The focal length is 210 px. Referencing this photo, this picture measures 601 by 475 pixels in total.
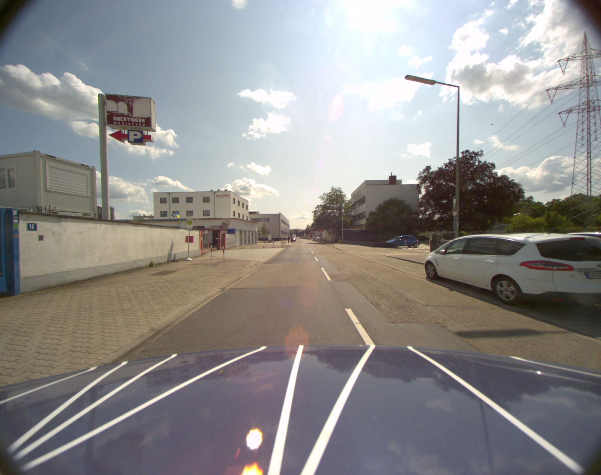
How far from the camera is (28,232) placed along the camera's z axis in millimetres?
5222

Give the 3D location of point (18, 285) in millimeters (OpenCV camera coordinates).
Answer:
(-6751, 1095, 5035)

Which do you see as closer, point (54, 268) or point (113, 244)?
point (54, 268)

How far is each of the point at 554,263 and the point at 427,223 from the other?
37919mm

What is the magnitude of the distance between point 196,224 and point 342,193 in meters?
34.7

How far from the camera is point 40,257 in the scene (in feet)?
17.9

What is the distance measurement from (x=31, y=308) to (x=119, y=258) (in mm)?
3778

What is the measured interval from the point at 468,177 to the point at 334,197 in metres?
28.1

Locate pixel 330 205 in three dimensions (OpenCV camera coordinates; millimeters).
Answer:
(8349, -9957, 61517)

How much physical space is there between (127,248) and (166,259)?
321 cm

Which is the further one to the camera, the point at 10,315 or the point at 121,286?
the point at 121,286

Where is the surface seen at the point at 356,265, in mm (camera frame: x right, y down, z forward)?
(3158, 1456, 12054)

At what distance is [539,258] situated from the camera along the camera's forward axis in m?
4.21

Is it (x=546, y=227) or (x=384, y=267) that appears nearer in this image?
(x=384, y=267)

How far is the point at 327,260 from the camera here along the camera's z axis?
14618 mm

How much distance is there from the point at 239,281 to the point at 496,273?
7.97 meters

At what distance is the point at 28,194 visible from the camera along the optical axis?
10.1 meters

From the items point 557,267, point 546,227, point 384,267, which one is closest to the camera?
point 557,267

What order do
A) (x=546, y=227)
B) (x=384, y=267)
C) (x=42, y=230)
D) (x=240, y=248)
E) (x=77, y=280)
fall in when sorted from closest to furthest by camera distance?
1. (x=42, y=230)
2. (x=77, y=280)
3. (x=384, y=267)
4. (x=240, y=248)
5. (x=546, y=227)

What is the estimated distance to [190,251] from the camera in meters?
14.6

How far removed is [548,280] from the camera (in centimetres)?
404

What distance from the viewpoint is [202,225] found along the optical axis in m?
34.4

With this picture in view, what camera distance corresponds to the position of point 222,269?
10.8 meters
